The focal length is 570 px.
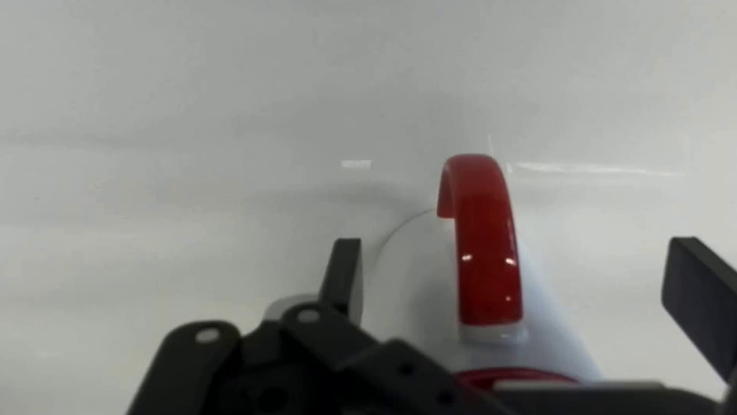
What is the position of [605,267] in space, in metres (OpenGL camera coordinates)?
(0.109, -0.028, -0.256)

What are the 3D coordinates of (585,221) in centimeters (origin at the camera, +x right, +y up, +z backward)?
(9.6, -0.6, -24.6)

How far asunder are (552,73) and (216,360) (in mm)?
170

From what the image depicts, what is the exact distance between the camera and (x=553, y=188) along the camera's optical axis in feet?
0.783

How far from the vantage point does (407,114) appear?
0.226m

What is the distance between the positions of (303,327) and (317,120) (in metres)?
0.130

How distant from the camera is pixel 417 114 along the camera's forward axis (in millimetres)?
226

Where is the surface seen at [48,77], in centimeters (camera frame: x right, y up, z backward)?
(-12.2, 5.0, -22.5)

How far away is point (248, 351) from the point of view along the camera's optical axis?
114 mm

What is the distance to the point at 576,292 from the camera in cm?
26.3

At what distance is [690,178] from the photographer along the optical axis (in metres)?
0.234

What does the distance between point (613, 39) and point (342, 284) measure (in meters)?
0.150

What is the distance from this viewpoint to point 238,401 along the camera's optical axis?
0.372ft

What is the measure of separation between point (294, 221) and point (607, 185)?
136 millimetres

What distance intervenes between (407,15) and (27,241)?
0.191m

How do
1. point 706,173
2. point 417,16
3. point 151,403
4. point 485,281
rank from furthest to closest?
1. point 706,173
2. point 417,16
3. point 485,281
4. point 151,403

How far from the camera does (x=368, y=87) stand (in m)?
0.221

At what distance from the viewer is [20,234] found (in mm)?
258

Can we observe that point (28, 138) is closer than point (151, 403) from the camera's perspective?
No

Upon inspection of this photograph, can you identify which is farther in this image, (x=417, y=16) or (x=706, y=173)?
(x=706, y=173)

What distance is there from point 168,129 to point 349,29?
0.274 ft

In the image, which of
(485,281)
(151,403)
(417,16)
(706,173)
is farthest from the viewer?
(706,173)
